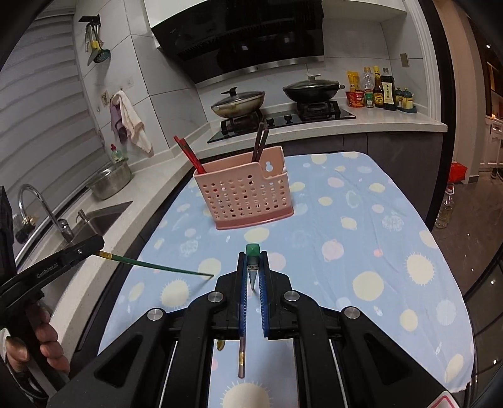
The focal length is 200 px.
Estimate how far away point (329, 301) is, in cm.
25.1
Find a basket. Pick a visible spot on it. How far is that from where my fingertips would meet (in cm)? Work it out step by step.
Where the fingertips would meet: pixel (254, 264), depth ≈ 12.9 cm
Basket: pixel (243, 193), depth ≈ 39.3 cm
Ahead = object depth - fingertip depth = 39.3 - 12.9 = 26.4 cm
Right of the fingertips ≈ -1.9 cm
Down from the fingertips ≈ -7.2 cm
Straight-line distance = √(ahead² + right² + down²) = √(26.4² + (-1.9)² + (-7.2)²) = 27.4 cm
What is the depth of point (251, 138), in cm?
81.7
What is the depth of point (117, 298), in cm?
34.4
